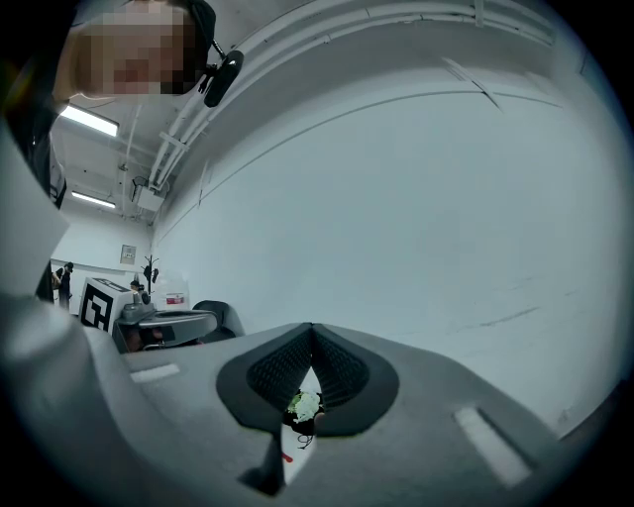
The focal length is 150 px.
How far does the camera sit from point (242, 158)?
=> 107.5 cm
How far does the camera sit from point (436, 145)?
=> 43.7 cm
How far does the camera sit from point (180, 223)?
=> 164.5 cm
